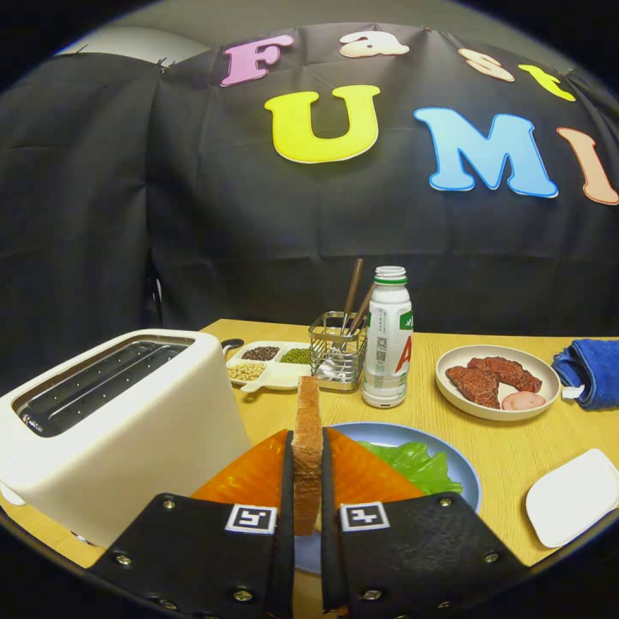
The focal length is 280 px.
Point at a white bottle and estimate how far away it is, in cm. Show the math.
Pixel: (388, 358)
Opposite edges: (367, 335), (411, 338)
Span in the image = √((411 - 367)² + (338 - 335)²) = 44 px
Physical span ≈ 5.4 cm
Distance = focal length · physical span / span in the image = 280 · 5.4 / 44 = 34.4 cm
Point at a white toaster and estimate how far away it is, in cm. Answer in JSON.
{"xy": [116, 431], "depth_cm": 10.2}
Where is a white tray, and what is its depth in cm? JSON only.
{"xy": [280, 375], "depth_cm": 43.1}
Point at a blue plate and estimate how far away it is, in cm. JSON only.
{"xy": [391, 435], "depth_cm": 27.2}
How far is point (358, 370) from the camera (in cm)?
40.2
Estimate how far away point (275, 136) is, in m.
0.602
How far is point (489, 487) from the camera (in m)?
0.180
